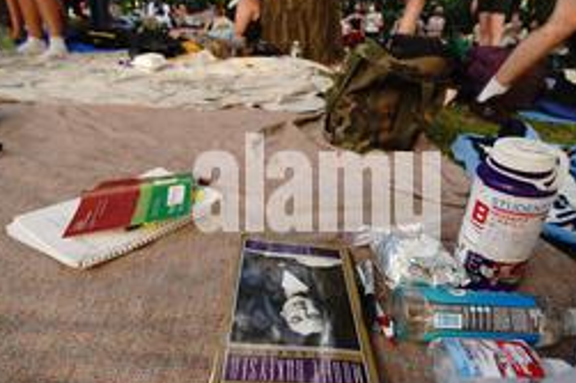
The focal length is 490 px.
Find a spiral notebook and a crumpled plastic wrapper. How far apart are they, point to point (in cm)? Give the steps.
Spiral notebook: pixel (99, 241), depth ~ 59.7 cm
Crumpled plastic wrapper: pixel (414, 258), depth ~ 57.2 cm
Gap in the image plane ~ 38.2 cm
Depth gap = 59.7 - 57.2 = 2.5 cm
Distance = sqrt(gap in the image plane**2 + depth gap**2) = sqrt(38.2**2 + 2.5**2) = 38.3 cm
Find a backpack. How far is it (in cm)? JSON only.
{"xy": [384, 99], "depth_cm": 102.7}
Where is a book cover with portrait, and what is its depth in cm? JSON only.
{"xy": [294, 340], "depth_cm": 47.4}
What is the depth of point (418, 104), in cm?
105.6
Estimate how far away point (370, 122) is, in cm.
103.0
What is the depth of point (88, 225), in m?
0.60
